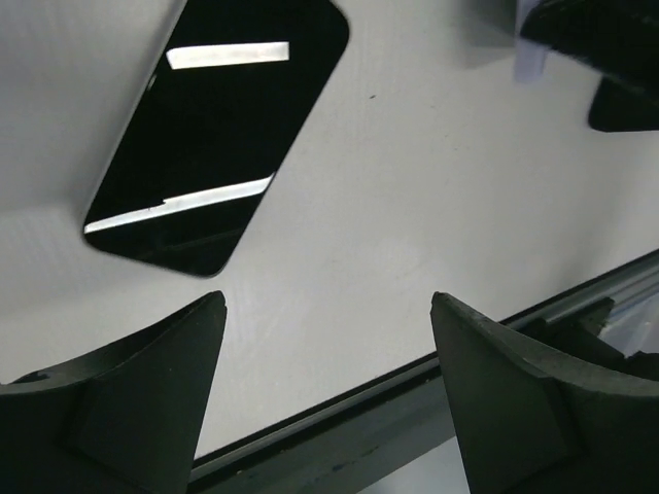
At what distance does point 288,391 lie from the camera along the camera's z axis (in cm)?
29.9

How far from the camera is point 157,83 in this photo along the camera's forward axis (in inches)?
6.19

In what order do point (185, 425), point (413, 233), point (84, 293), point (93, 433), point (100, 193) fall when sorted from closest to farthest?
point (93, 433), point (185, 425), point (100, 193), point (84, 293), point (413, 233)

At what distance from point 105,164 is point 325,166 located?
106 mm

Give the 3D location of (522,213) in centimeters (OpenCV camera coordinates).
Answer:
(16.1, -3.4, 33.8)

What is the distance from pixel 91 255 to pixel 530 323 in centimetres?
43.0

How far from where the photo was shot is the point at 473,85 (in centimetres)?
24.4

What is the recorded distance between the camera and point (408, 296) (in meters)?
0.314

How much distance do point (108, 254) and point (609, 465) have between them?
0.193 meters

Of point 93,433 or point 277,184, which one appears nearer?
point 93,433

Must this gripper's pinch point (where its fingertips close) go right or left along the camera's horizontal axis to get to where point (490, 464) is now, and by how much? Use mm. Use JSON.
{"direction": "right", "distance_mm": 39}

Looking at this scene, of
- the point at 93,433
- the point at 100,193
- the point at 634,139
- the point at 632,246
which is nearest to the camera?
the point at 93,433

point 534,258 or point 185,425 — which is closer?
point 185,425

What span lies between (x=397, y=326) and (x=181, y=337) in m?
0.243

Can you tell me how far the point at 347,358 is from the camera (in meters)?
0.314

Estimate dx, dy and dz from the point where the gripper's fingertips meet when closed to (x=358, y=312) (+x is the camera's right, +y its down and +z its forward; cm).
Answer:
(2.1, 2.5, 14.4)

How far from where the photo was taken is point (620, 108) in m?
0.320

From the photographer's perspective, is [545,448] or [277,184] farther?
[277,184]

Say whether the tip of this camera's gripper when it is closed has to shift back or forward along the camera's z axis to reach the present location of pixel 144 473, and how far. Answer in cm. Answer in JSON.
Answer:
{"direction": "back", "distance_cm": 6.3}

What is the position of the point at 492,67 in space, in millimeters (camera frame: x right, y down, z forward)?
(99, -114, 245)

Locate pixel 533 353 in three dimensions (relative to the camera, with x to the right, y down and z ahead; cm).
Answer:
(4.5, 2.2, 8.8)

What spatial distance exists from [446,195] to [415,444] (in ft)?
0.982

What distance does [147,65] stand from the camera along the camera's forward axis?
15.6 centimetres

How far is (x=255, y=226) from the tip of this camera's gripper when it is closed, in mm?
83

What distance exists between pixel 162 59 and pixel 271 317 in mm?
154

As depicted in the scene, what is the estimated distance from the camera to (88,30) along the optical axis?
142 mm

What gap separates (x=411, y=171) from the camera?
253 mm
